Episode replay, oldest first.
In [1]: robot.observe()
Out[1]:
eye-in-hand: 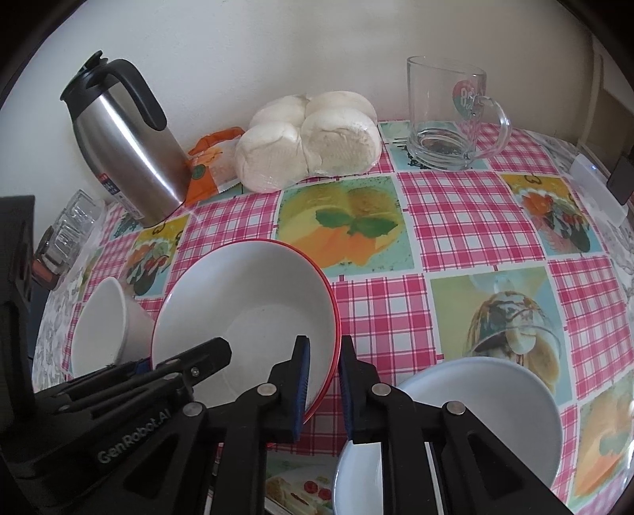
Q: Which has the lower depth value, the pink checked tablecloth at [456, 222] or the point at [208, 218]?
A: the pink checked tablecloth at [456, 222]
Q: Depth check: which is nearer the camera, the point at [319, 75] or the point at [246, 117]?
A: the point at [319, 75]
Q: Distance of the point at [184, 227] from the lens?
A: ~10.4 inches
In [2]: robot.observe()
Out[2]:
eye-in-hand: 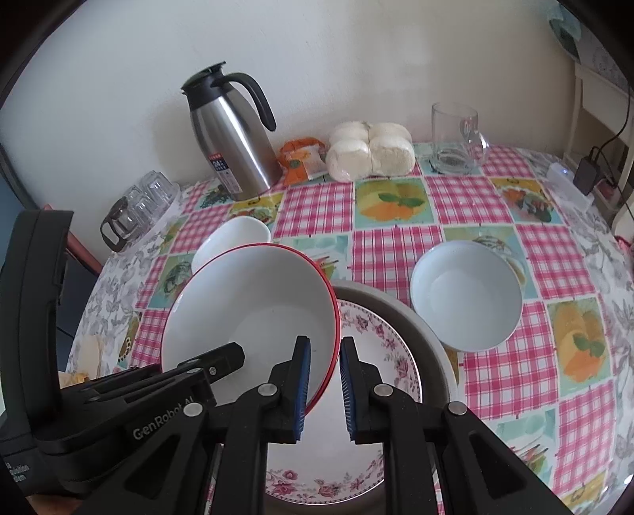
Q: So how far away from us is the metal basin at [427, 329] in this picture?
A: ~6.9 inches
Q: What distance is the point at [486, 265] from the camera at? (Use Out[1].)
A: ~6.2 inches
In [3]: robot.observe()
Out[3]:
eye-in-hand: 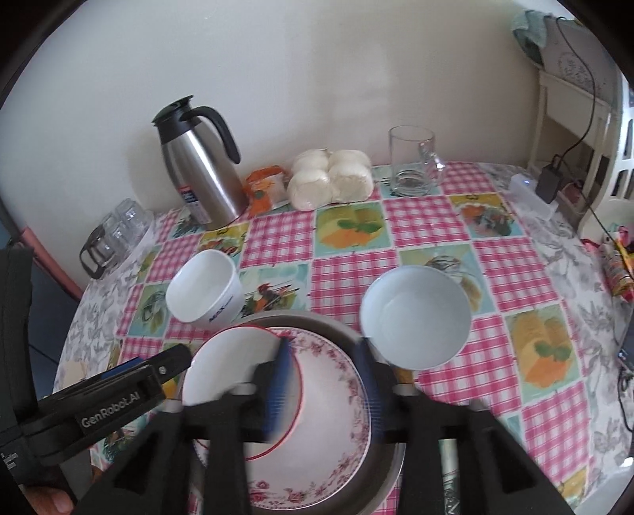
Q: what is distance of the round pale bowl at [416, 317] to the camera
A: ~9.8 inches
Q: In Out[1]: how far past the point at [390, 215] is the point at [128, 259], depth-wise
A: ~2.7 inches
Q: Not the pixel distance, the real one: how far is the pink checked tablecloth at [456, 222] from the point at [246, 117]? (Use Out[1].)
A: ~13.8 inches
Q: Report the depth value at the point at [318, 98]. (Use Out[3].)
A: ~15.9 inches
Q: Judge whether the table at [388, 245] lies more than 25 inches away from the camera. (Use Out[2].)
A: nope
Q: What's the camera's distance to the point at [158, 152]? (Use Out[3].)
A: ~18.5 inches
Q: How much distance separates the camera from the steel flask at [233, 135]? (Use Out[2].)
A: ~13.8 inches
